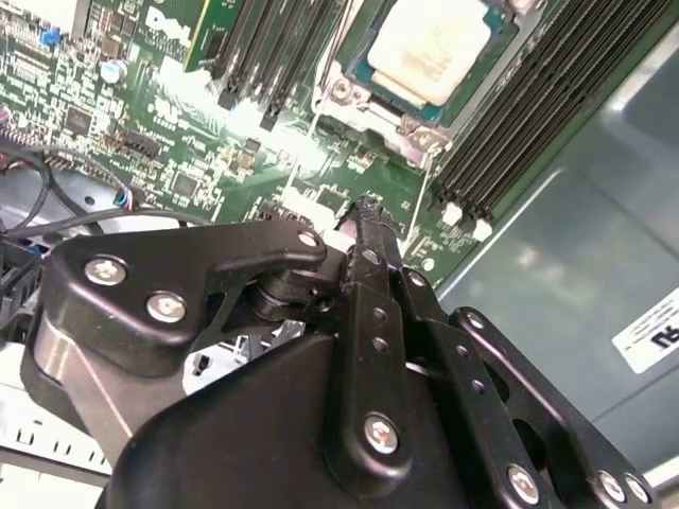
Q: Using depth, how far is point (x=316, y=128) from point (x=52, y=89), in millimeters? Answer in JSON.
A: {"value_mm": 128}
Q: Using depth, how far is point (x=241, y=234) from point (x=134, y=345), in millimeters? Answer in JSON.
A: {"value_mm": 42}
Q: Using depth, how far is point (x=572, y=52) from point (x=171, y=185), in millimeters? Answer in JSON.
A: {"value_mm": 208}
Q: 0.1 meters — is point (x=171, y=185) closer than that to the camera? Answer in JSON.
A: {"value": false}
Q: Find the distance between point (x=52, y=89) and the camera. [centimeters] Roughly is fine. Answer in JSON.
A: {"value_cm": 20}
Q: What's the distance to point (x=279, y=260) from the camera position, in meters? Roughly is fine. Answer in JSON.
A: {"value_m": 0.10}
